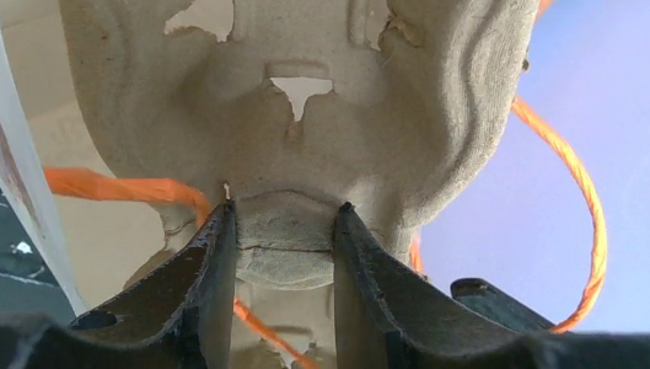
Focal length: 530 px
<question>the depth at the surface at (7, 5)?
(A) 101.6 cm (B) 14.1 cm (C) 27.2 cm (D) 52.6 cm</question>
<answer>(C)</answer>
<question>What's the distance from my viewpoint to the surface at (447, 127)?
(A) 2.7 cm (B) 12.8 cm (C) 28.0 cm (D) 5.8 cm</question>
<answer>(B)</answer>
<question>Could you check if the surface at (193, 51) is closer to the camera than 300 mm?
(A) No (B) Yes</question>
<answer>(B)</answer>
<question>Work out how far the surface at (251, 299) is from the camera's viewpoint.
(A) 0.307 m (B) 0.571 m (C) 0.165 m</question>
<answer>(C)</answer>
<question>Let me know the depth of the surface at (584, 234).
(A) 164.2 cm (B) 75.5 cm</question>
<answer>(B)</answer>
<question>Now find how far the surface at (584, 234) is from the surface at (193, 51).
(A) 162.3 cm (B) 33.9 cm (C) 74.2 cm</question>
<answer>(C)</answer>
